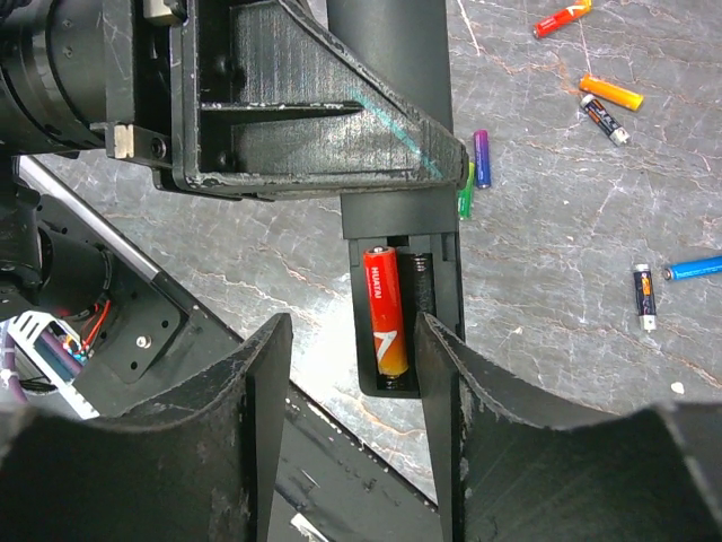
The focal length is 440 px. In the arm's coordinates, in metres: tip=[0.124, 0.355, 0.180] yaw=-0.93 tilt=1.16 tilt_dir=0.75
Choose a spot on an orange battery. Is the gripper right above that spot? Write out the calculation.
Orange battery: pixel (379, 260)
Going straight down, the gripper lands at: (353, 326)
Offset right in the picture ≈ 0.012 m
Offset up in the picture ≈ 0.018 m
Picture right, in the arm's axes = (cos(yaw), sin(yaw)) = (cos(-0.93), sin(-0.93)) = (0.598, -0.802)
Picture up, in the arm's axes = (-sin(yaw), cos(yaw)) = (0.802, 0.598)
Move = offset right · picture right + offset up · picture up = 0.012 · (0.598, -0.802) + 0.018 · (0.802, 0.598) = (0.022, 0.001) m
Target = tip + move = (0.124, 0.355) + (0.022, 0.001) = (0.146, 0.356) m
Length of the move = √(0.022² + 0.001²) = 0.022 m
Lined up (within 0.02 m)? 0.022 ≥ 0.02, so no
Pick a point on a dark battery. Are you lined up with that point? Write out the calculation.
Dark battery: pixel (643, 276)
Going straight down, the gripper lands at: (353, 326)
Offset right in the picture ≈ 0.151 m
Offset up in the picture ≈ 0.047 m
Picture right, in the arm's axes = (cos(yaw), sin(yaw)) = (cos(-0.93), sin(-0.93)) = (0.598, -0.802)
Picture up, in the arm's axes = (-sin(yaw), cos(yaw)) = (0.802, 0.598)
Move = offset right · picture right + offset up · picture up = 0.151 · (0.598, -0.802) + 0.047 · (0.802, 0.598) = (0.128, -0.093) m
Target = tip + move = (0.124, 0.355) + (0.128, -0.093) = (0.252, 0.262) m
Length of the move = √(0.128² + (-0.093)²) = 0.158 m
Lined up (within 0.02 m)? 0.158 ≥ 0.02, so no
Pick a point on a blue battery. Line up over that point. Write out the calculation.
Blue battery: pixel (480, 136)
Going straight down, the gripper lands at: (353, 326)
Offset right in the picture ≈ 0.058 m
Offset up in the picture ≈ 0.159 m
Picture right, in the arm's axes = (cos(yaw), sin(yaw)) = (cos(-0.93), sin(-0.93)) = (0.598, -0.802)
Picture up, in the arm's axes = (-sin(yaw), cos(yaw)) = (0.802, 0.598)
Move = offset right · picture right + offset up · picture up = 0.058 · (0.598, -0.802) + 0.159 · (0.802, 0.598) = (0.162, 0.049) m
Target = tip + move = (0.124, 0.355) + (0.162, 0.049) = (0.286, 0.404) m
Length of the move = √(0.162² + 0.049²) = 0.169 m
Lined up to begin with (within 0.02 m)? 0.169 ≥ 0.02, so no
